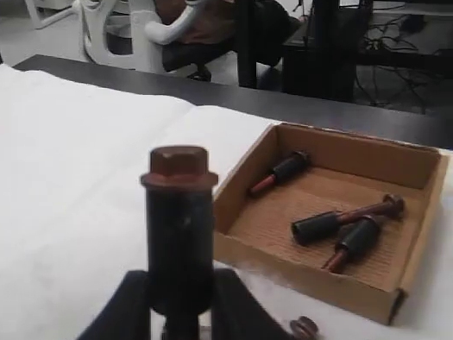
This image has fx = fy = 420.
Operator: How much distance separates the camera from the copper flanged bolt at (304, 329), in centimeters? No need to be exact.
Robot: Roughly 28 cm from the viewpoint.
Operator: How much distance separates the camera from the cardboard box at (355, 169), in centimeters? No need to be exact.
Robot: Roughly 41 cm from the viewpoint.
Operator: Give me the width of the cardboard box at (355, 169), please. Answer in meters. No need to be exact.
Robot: I'd estimate 0.15 m.
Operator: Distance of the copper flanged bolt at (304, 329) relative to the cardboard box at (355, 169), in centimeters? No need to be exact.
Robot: They're about 19 cm apart.
